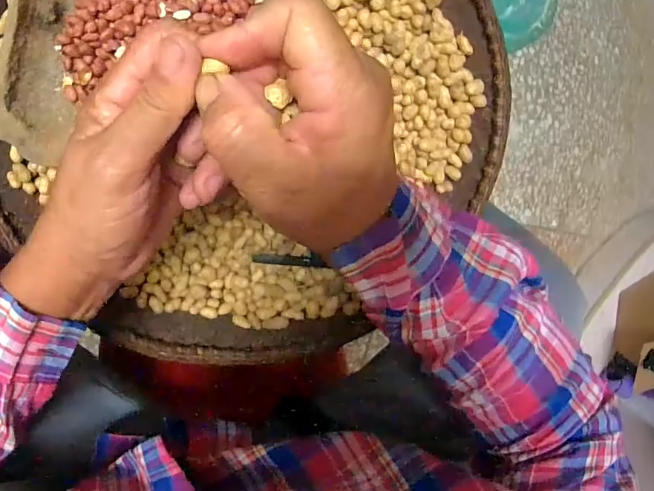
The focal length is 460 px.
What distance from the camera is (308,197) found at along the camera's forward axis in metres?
0.171

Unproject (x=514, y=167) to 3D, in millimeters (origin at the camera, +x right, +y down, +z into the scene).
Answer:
(365, -145, 812)

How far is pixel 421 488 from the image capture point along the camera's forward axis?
23.3 cm

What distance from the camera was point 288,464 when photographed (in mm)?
280

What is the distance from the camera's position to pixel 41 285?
177mm

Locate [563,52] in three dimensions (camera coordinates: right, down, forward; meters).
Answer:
(0.495, -0.367, 0.760)

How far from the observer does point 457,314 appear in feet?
0.725

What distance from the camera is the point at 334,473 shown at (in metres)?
0.268

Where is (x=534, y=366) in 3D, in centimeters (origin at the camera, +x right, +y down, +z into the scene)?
(12.4, 6.6, 23.7)

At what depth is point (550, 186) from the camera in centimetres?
85.3

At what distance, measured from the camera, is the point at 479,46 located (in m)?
0.382

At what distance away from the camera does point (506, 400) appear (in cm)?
23.9
